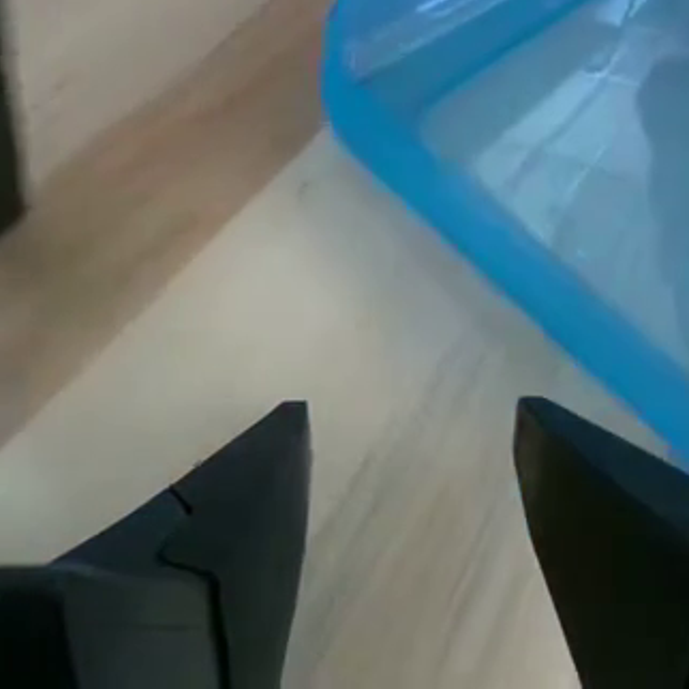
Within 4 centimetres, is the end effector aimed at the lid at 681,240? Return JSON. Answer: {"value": false}
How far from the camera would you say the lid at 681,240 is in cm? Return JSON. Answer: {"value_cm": 16.1}
